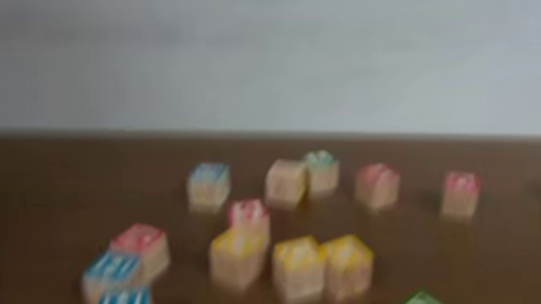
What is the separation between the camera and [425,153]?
0.574 meters

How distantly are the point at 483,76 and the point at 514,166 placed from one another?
12.2 centimetres

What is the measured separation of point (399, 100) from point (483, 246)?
9.93 inches

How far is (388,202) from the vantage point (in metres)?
0.469

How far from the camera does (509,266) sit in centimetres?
37.3

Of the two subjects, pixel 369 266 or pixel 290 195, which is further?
pixel 290 195

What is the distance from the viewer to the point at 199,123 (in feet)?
2.098

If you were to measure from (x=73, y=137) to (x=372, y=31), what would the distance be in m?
0.396

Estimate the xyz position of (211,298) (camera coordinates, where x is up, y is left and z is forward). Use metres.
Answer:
(-0.110, 0.043, 0.359)

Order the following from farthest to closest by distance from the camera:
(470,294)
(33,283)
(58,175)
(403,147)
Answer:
(403,147), (58,175), (33,283), (470,294)

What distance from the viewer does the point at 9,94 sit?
25.43 inches

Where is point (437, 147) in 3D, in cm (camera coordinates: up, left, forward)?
(0.6, -21.1, 59.1)

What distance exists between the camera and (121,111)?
643 mm

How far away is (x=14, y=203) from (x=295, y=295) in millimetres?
310

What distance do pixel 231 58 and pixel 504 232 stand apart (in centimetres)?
36.8

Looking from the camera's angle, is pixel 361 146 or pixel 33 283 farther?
pixel 361 146

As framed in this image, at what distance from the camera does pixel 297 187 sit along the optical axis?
471mm

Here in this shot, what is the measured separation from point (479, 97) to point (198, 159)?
1.166 feet

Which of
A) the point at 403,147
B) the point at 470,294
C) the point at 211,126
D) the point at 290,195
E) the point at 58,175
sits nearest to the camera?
the point at 470,294

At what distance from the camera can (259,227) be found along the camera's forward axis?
1.308 feet

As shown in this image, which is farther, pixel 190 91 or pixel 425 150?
pixel 190 91

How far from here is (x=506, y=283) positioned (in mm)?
354

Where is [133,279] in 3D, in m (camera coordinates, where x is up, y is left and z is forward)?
(-0.090, 0.095, 0.344)
